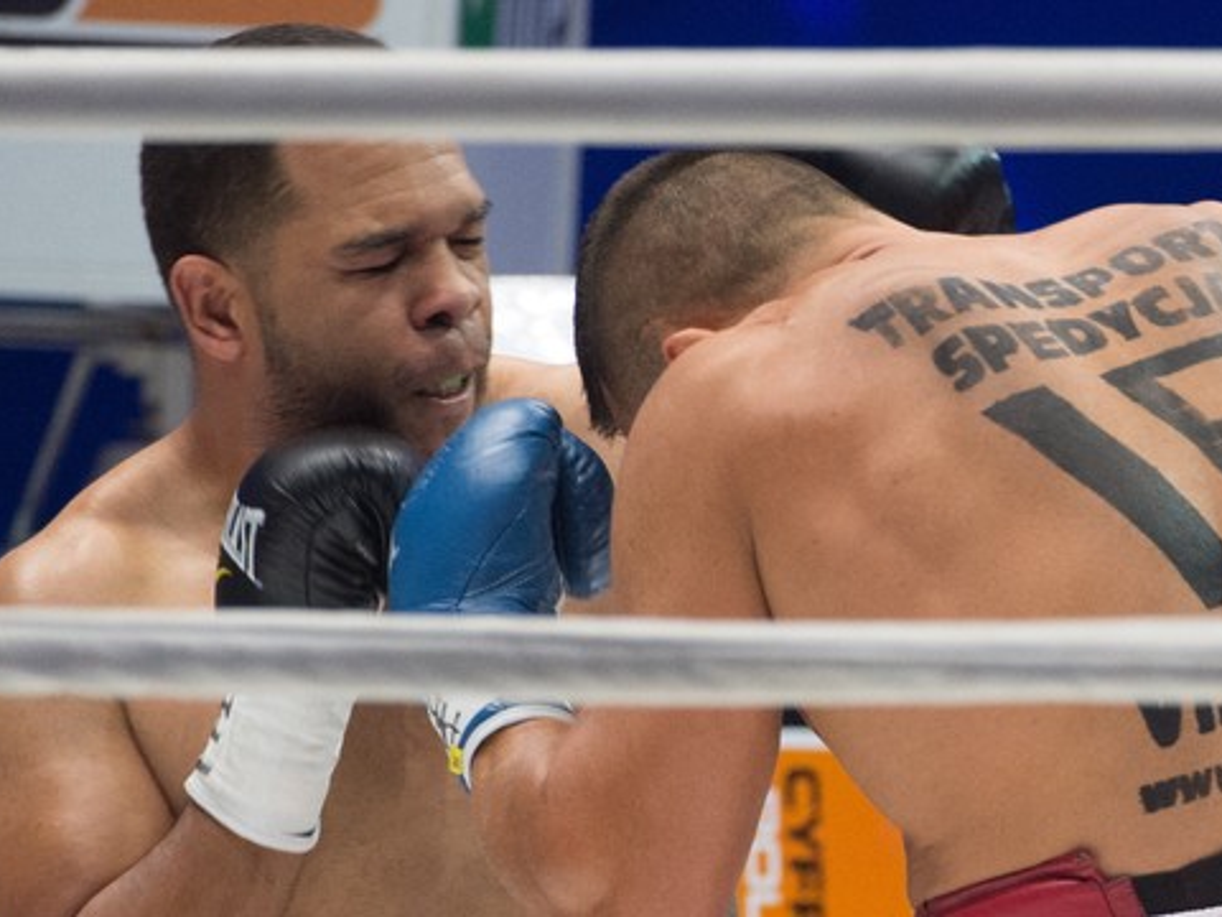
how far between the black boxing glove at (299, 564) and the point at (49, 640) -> 71 centimeters
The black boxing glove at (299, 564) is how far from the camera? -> 249 centimeters
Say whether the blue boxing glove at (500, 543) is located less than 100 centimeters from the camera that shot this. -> no
